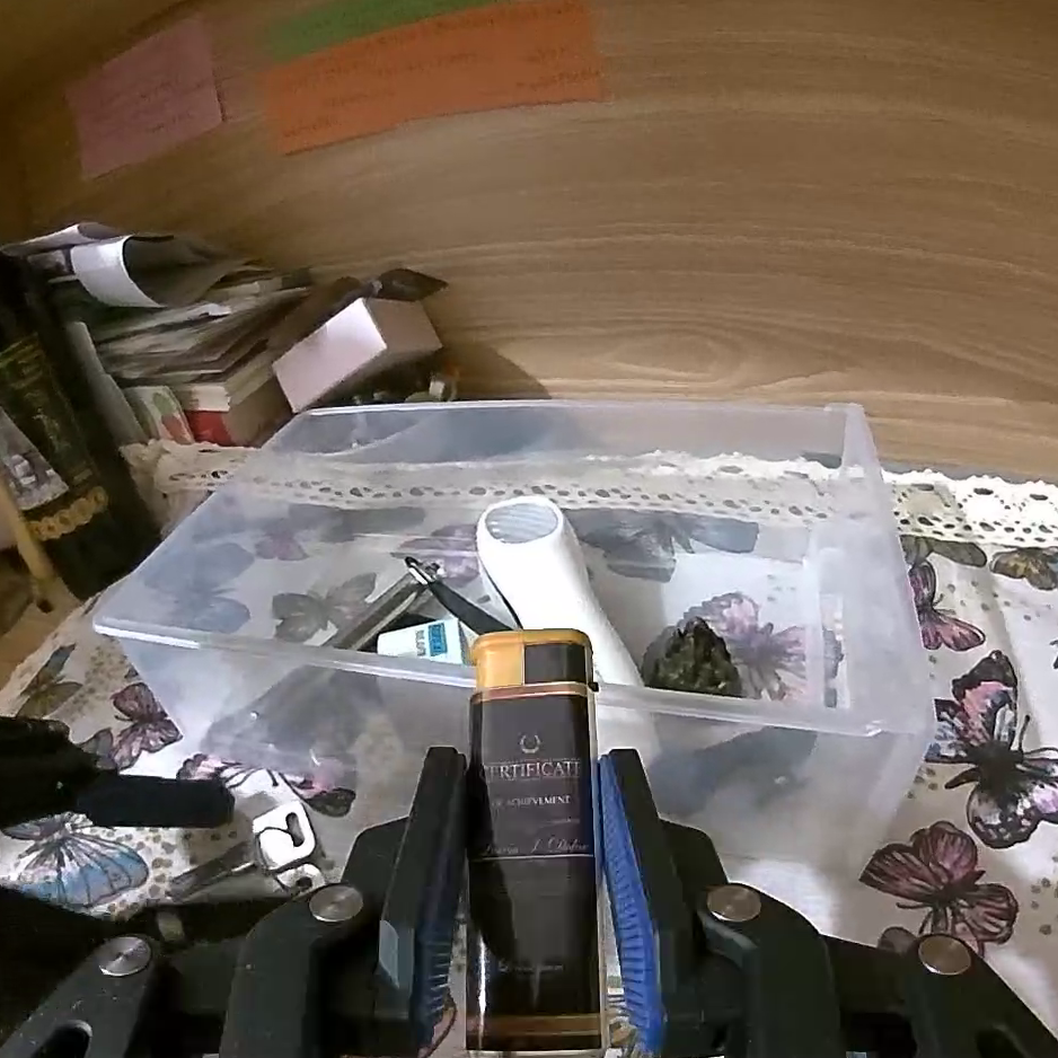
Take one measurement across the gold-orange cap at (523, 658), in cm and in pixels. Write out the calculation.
Real size ≈ 2.2 cm
Opposite edges: (472, 661), (591, 655)
Size in pixels = √((591 - 472)² + (661 - 655)²) = 119 px
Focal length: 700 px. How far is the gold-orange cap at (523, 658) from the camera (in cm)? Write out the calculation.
Distance from the camera = focal length × real size / size in pixels = 700 × 2.2 / 119 = 12.9 cm
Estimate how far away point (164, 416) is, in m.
0.35
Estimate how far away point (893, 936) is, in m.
0.16
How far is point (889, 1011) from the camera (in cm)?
6.0
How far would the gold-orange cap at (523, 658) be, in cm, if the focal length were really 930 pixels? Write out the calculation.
Distance from the camera = focal length × real size / size in pixels = 930 × 2.2 / 119 = 17.2 cm
